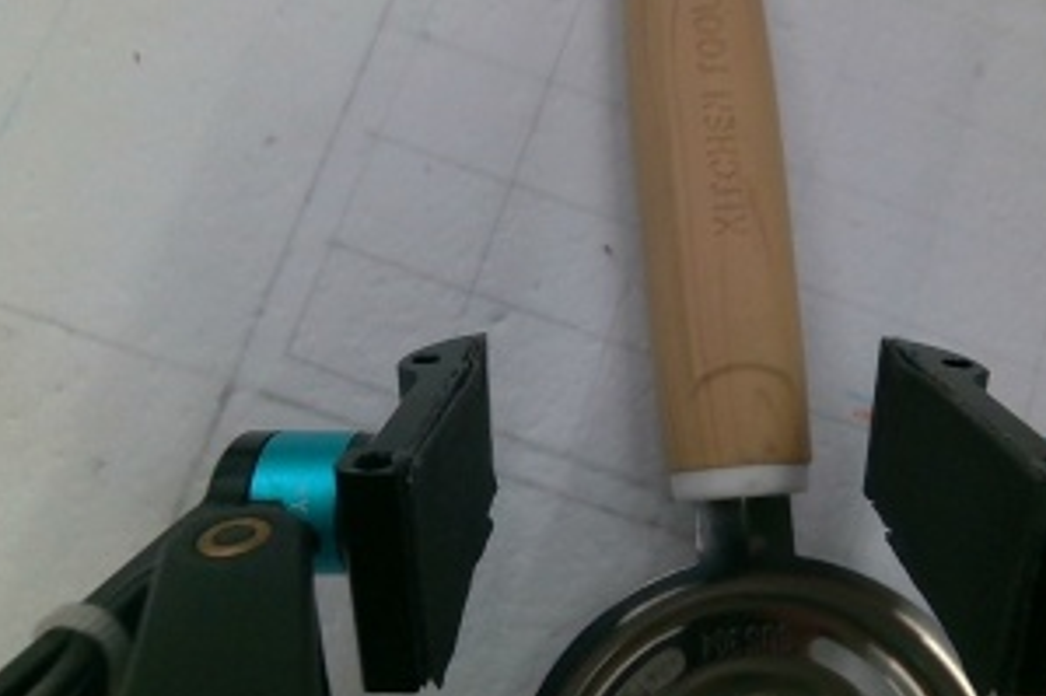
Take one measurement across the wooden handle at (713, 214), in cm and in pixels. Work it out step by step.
Actual size ~ 2.0 cm
Edges: (644, 221), (784, 208)
Size in the image = sqrt((784 - 644)**2 + (221 - 208)**2) = 141 px
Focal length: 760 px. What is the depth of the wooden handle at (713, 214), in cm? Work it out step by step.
Distance = focal length * actual size / size in the image = 760 * 2.0 / 141 = 10.8 cm
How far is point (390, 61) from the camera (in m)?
0.128
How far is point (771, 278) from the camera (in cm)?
10.8
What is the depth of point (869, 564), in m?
0.121
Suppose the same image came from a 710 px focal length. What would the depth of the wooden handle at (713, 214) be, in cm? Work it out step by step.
Distance = focal length * actual size / size in the image = 710 * 2.0 / 141 = 10.1 cm
